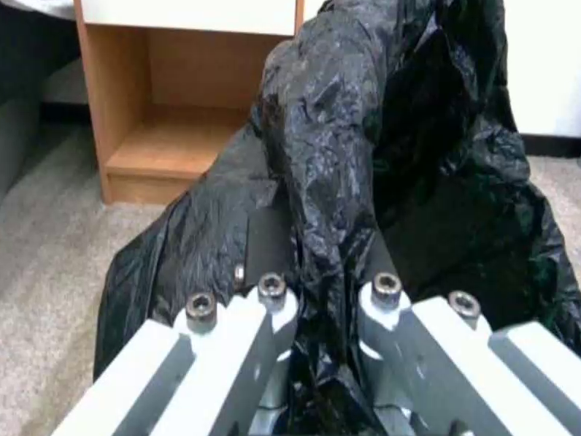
In this picture, how far from the camera is the point at (55, 111)? 95.9 centimetres
I need to know: is the point at (90, 313) nearer the camera than the point at (476, 209) is? Write 1 for yes and 0 for no. 0
camera to the point at (206, 214) distance pls 14.0 centimetres
I want to know how far the point at (276, 369) is from the camera. 9.4 centimetres
Judging from the image, how far is the point at (147, 186) from the point at (328, 344)? 68.8 centimetres
